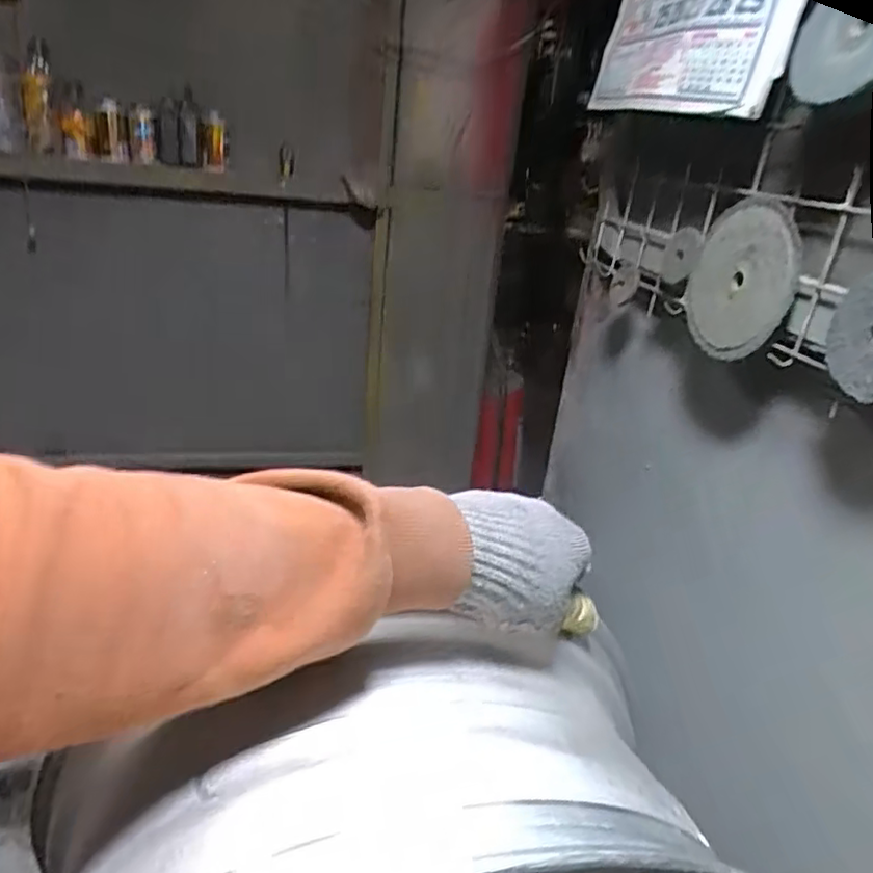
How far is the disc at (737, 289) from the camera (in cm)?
56.8
